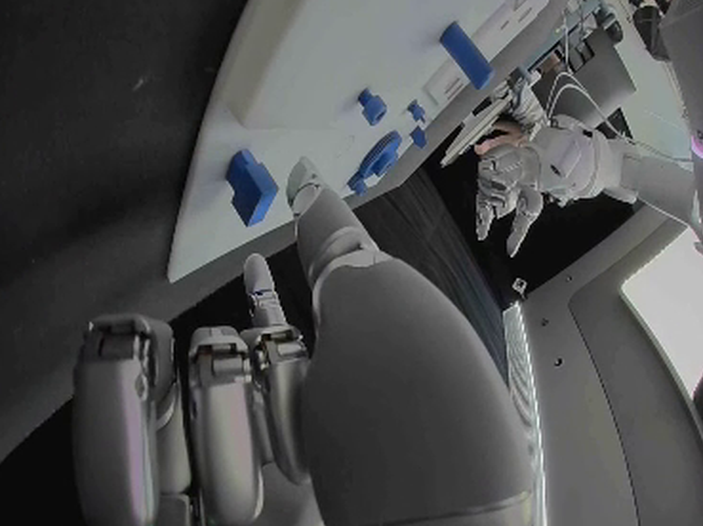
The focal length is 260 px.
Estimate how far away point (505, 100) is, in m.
1.119
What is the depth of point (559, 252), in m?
2.245
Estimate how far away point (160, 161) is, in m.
0.091
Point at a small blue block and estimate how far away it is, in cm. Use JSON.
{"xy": [252, 187], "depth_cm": 11.6}
